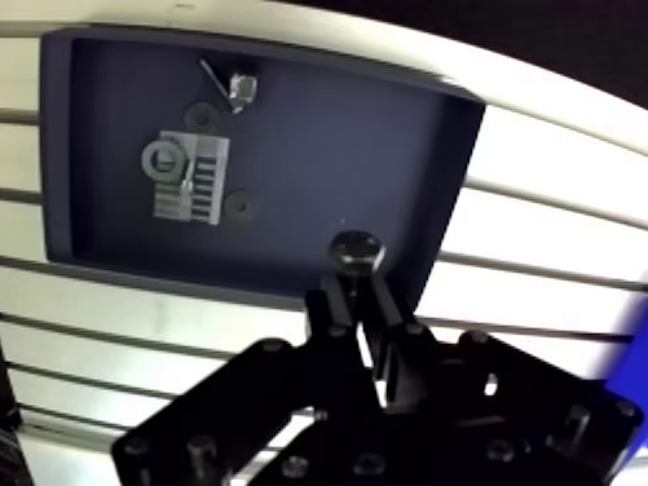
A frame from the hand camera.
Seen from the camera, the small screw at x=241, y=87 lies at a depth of 8.4 in.
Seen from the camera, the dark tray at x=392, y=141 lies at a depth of 9.9 in.
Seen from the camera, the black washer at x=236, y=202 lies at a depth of 10.2 in.
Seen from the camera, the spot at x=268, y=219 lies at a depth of 10.5 in.
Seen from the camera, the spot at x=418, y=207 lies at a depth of 10.6 in.
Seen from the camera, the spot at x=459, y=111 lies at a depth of 9.3 in.
